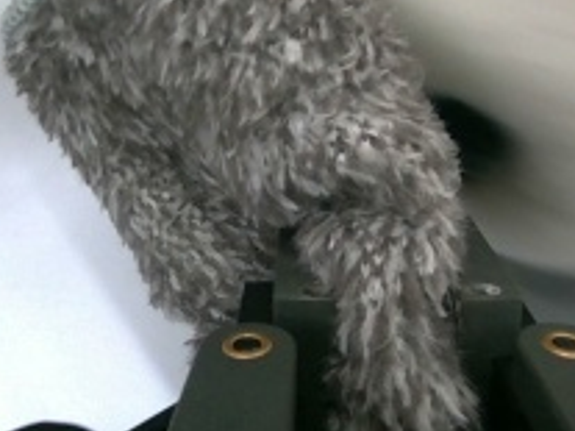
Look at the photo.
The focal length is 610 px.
Operator: Next, the distance between the surface at (98, 120) and the surface at (359, 73).
Robot: about 47 millimeters
Operator: Distance from the surface at (370, 9) to the surface at (40, 143)?
Robot: about 198 millimeters
Operator: Depth reading at the surface at (309, 404)?
Robot: about 79 millimeters
Operator: Depth of the surface at (359, 73) from the viewer?
Robot: about 84 millimeters
Operator: Estimate the true distance between the surface at (126, 424) and the surface at (184, 424).
Robot: about 146 millimeters
Operator: Judge whether the surface at (126, 424) lies more than 89 millimeters away from the camera. (Y/N)
Robot: Y
